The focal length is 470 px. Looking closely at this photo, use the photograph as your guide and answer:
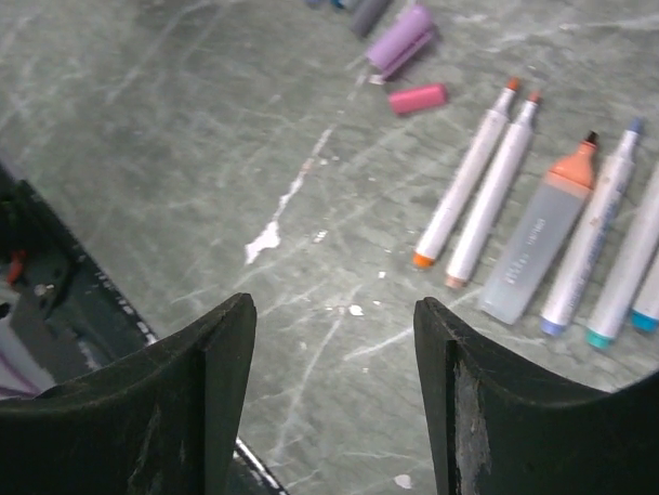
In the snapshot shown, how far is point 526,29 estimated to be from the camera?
0.795ft

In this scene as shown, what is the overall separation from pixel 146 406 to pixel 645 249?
0.737 ft

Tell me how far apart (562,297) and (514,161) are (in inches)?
2.89

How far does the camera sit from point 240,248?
1.106ft

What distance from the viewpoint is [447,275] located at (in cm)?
25.7

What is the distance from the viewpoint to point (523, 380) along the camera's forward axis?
0.075 m

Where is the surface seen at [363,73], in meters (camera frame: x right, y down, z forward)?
(0.021, -0.107, 0.288)

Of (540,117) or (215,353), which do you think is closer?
(215,353)

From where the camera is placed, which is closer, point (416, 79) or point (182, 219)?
point (416, 79)

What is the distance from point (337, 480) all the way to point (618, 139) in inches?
10.20

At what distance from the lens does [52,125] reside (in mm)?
439

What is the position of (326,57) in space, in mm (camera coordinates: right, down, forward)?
(-2, -121, 300)

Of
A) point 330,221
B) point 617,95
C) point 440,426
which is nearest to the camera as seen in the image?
point 440,426

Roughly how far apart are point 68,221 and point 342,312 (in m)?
0.284

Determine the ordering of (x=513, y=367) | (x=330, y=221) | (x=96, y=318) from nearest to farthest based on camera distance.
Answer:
(x=513, y=367)
(x=330, y=221)
(x=96, y=318)

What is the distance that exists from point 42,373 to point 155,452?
450 millimetres

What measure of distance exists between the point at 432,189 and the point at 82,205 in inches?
12.42

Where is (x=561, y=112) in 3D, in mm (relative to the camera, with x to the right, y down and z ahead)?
(119, -70, 235)

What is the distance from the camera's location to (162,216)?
37.3 centimetres

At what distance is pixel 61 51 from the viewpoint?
1.412 ft

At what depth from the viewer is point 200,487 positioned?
9.9 cm

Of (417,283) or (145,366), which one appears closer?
(145,366)

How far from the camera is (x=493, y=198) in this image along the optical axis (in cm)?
24.6
